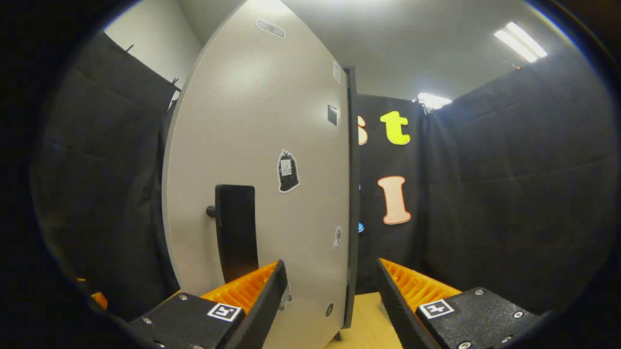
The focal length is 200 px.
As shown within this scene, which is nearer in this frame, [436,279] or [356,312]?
[356,312]

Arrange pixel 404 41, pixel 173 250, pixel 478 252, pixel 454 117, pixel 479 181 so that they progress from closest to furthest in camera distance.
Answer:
1. pixel 173 250
2. pixel 478 252
3. pixel 479 181
4. pixel 454 117
5. pixel 404 41

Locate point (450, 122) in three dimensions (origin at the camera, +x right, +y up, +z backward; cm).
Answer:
(83.4, 36.4, -89.8)

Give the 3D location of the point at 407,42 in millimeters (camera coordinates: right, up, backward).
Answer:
(1037, 1701, -1459)

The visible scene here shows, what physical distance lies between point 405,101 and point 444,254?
1.187m

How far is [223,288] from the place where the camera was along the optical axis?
91mm

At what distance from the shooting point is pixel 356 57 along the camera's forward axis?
1.840m

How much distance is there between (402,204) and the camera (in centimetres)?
96.8

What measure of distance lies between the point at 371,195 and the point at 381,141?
37.9 cm

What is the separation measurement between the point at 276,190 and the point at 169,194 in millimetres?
123

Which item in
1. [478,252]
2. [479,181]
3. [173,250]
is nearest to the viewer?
[173,250]

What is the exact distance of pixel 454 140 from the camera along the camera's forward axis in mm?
863

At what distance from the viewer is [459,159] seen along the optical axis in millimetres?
817

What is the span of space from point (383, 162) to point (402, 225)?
1.396 ft

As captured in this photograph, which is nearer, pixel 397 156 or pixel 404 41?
pixel 397 156

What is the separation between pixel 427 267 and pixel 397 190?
562 millimetres

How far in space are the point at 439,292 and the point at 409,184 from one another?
1055 mm

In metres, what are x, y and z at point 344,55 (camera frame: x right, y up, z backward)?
(0.365, 1.595, -1.844)

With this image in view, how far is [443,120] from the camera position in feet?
3.105

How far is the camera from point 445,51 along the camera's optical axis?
1371mm

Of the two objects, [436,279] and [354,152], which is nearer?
[354,152]

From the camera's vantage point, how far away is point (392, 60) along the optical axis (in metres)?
1.753

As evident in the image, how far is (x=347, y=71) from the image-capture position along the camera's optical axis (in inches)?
17.72
